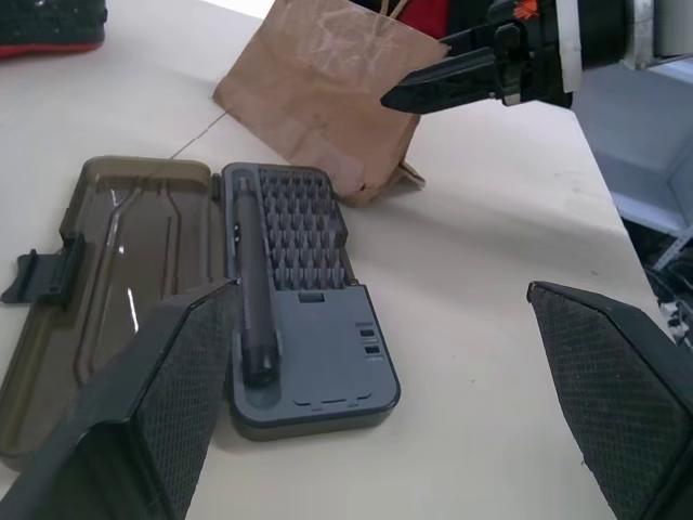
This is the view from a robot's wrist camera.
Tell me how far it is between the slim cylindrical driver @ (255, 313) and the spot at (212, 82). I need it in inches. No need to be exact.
13 in or so.

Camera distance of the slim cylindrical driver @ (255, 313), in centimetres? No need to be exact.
I'd say 21 cm.

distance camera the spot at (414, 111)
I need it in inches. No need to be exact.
Estimated at 11 in.

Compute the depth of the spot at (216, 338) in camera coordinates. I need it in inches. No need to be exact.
Maybe 3 in.

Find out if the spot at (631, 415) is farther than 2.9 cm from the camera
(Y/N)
Y

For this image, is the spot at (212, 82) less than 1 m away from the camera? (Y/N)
Y

